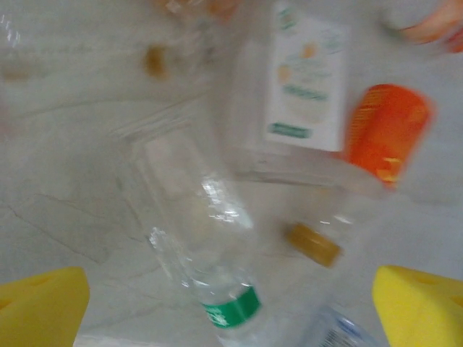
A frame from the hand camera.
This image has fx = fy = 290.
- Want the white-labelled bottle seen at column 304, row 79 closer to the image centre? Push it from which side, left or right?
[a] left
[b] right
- b
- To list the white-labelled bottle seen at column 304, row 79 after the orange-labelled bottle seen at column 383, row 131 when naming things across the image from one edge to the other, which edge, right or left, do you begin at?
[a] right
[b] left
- a
